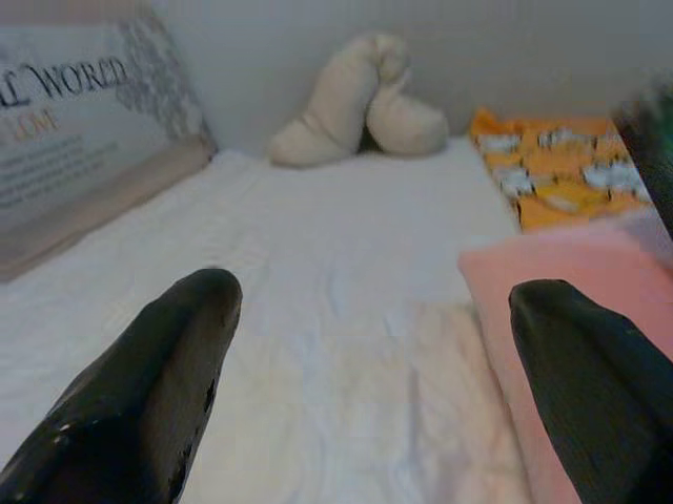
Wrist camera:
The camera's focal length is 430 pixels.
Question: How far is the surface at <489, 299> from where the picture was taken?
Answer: The depth is 34.6 centimetres.

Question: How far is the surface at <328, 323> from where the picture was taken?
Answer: The depth is 48.4 centimetres.

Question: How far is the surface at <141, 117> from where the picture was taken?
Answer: The depth is 108.1 centimetres.

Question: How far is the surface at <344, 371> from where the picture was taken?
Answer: The depth is 40.8 centimetres.

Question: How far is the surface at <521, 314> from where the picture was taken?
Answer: The depth is 9.8 centimetres.

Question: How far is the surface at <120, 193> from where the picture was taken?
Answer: The depth is 96.3 centimetres.

